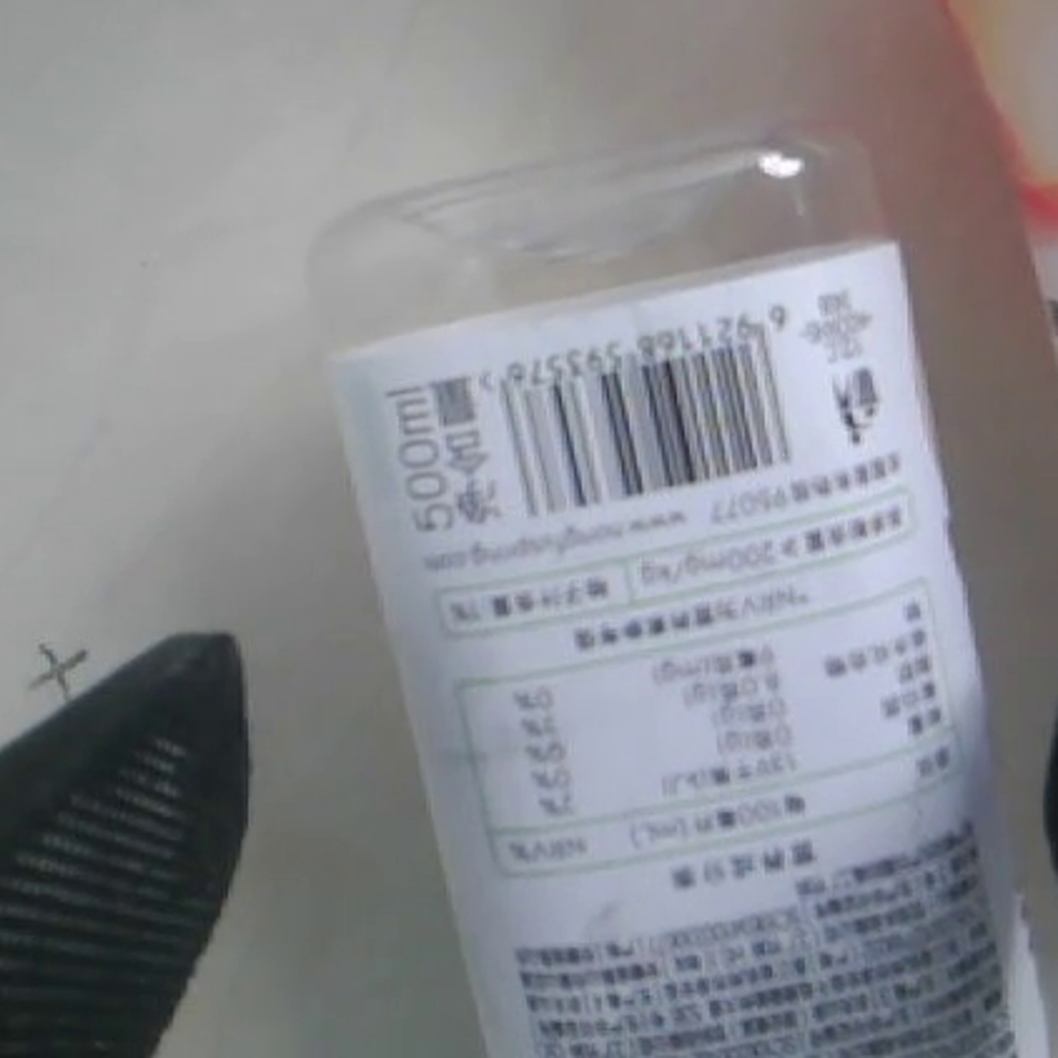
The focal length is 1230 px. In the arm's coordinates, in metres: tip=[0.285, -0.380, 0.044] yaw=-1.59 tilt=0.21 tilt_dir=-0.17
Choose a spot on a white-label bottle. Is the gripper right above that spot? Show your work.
White-label bottle: at (708, 685)
Going straight down, the gripper lands at: (669, 728)
Offset right in the picture ≈ 0.004 m
Offset up in the picture ≈ 0.005 m
Picture right, in the arm's axes = (cos(yaw), sin(yaw)) = (cos(-1.59), sin(-1.59)) = (-0.019, -1.000)
Picture up, in the arm's axes = (-sin(yaw), cos(yaw)) = (1.000, -0.019)
Move = offset right · picture right + offset up · picture up = 0.004 · (-0.019, -1.000) + 0.005 · (1.000, -0.019) = (0.005, -0.004) m
Goal = tip + move = (0.285, -0.380) + (0.005, -0.004) = (0.290, -0.384) m
Distance to move = √(0.005² + (-0.004)²) = 0.006 m
Lined up (within 0.02 m)? 0.006 < 0.02, so yes
